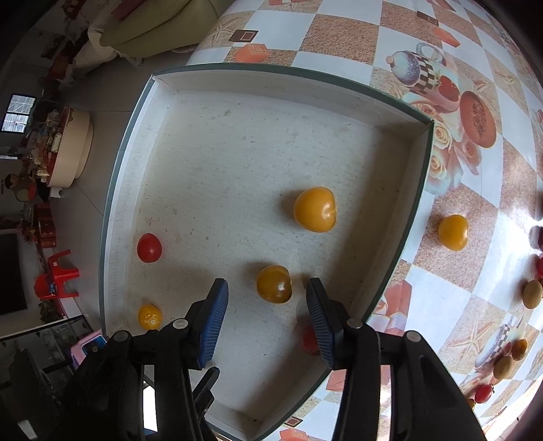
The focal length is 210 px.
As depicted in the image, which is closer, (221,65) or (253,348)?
(221,65)

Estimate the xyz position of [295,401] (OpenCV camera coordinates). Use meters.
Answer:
(0.020, 0.118, 0.109)

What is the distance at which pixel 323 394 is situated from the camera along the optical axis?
0.428 ft

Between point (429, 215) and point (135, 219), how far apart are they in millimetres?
241

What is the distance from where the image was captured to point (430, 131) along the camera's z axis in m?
0.072

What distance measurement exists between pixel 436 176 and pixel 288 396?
0.647ft

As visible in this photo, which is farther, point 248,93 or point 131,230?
point 131,230

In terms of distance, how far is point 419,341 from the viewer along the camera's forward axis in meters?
0.060

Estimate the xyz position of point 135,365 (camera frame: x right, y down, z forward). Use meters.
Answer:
(-0.054, 0.056, 0.061)

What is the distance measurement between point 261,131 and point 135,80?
1.677m

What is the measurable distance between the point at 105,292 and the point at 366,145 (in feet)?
0.877

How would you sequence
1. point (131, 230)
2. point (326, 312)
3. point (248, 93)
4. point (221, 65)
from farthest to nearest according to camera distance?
1. point (131, 230)
2. point (248, 93)
3. point (221, 65)
4. point (326, 312)

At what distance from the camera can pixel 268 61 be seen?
131 millimetres

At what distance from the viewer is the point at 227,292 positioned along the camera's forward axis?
12.1cm

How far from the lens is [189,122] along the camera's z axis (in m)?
0.149

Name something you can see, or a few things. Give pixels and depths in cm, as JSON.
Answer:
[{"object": "bigger yellow tomato", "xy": [315, 209], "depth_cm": 10.2}, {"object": "dark yellow tomato", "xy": [274, 284], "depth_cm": 11.5}, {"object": "tray", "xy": [238, 142], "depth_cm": 13.6}]

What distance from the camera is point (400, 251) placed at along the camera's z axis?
8.1 cm

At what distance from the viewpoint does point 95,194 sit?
118.8cm
